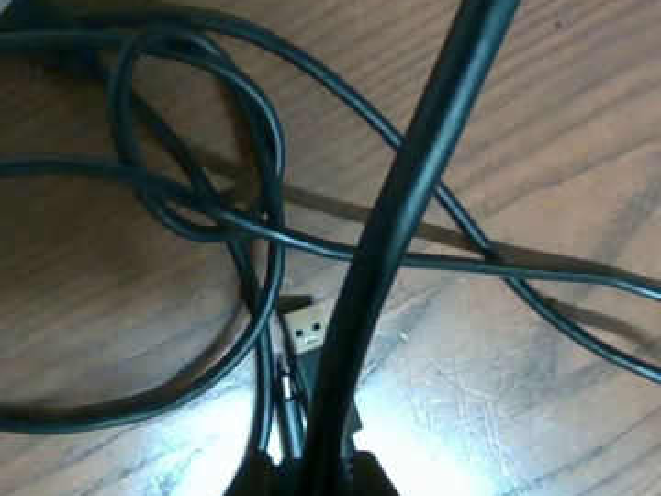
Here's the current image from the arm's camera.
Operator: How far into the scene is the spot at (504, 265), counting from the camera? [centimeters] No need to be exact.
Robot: The spot at (504, 265) sits about 19cm away.
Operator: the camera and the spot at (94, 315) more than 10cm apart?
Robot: Yes.
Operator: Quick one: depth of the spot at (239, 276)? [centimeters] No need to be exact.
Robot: Approximately 17cm.
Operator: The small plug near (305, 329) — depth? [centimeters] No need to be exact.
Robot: It's about 18cm away.
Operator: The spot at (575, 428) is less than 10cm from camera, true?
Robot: No.
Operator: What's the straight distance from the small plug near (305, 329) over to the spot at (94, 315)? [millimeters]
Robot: That's roughly 61mm.
